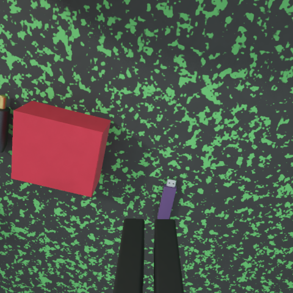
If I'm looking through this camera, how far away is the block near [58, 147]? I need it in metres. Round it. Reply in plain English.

From the lens, the block near [58, 147] is about 0.20 metres away.

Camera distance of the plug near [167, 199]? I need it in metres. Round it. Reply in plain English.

The range from the camera to the plug near [167, 199] is 0.24 metres.

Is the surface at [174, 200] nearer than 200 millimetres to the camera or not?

no

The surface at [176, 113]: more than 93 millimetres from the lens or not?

yes

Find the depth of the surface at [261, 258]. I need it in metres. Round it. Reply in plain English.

In camera coordinates, the surface at [261, 258] has a depth of 0.27 metres.

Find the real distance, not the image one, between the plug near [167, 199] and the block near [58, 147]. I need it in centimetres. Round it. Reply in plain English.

The 3D distance between the plug near [167, 199] and the block near [58, 147] comes to 10 centimetres.

